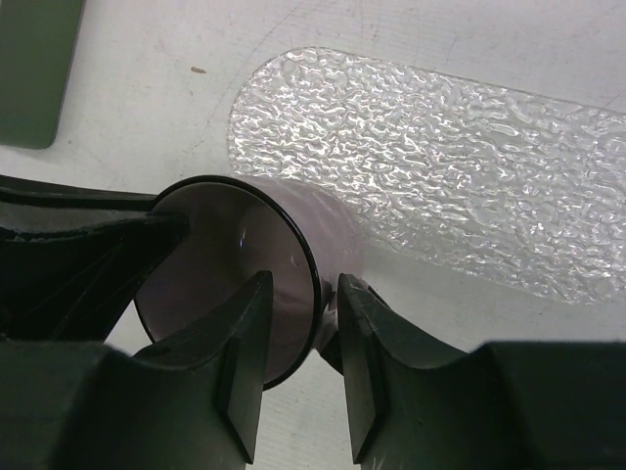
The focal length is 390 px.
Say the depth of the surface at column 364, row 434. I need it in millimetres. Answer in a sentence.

The estimated depth of the surface at column 364, row 434 from the camera is 74 mm.

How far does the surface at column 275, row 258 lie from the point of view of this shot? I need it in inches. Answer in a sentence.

From the viewpoint of this photo, the surface at column 275, row 258 is 8.4 in away.

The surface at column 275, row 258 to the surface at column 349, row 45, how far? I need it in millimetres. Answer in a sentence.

The direct distance between the surface at column 275, row 258 and the surface at column 349, row 45 works out to 152 mm.

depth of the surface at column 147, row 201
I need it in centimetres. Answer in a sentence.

Seen from the camera, the surface at column 147, row 201 lies at a depth of 15.9 cm.

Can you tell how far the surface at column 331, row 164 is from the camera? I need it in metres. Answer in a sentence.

The surface at column 331, row 164 is at a depth of 0.262 m.

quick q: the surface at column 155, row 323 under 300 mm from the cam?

yep

